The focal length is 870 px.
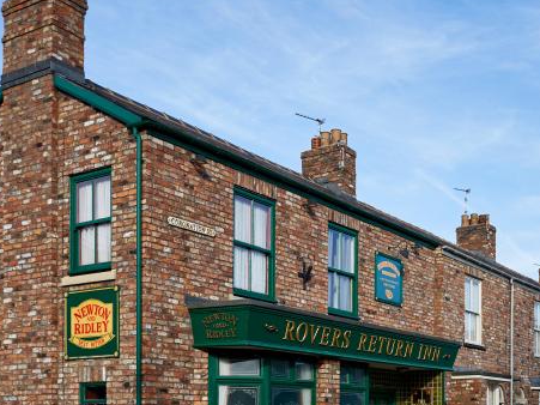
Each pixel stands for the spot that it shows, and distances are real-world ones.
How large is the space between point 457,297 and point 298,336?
9.29 meters

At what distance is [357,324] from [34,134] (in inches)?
280

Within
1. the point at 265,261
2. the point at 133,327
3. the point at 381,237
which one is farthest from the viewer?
the point at 381,237

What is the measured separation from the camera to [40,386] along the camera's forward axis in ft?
49.6

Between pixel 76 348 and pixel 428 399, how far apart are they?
995cm

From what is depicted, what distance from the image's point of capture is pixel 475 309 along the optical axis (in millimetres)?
24799

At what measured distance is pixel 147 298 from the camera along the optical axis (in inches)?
554

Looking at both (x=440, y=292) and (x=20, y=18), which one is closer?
(x=20, y=18)

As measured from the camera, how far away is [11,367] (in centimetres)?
1567

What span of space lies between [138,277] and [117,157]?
2086 millimetres

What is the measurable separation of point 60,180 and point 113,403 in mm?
4113

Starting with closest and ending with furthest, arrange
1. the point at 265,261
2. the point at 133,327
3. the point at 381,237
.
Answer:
the point at 133,327 → the point at 265,261 → the point at 381,237

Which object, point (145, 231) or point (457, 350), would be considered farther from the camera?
point (457, 350)

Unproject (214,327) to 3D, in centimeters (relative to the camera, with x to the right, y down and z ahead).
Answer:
(-92, 209, 1457)

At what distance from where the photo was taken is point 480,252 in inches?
1101

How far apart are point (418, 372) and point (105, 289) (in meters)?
9.88

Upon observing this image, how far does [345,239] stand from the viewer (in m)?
19.3

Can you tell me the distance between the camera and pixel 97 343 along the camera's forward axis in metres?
14.5

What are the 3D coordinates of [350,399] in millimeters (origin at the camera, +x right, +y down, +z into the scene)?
(1696, 4172, 18223)

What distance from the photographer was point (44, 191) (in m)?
15.6

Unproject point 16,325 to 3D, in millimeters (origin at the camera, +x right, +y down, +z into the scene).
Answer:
(-4485, 2187, 15709)

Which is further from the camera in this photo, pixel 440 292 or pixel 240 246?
pixel 440 292

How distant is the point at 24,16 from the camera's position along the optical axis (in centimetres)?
1673
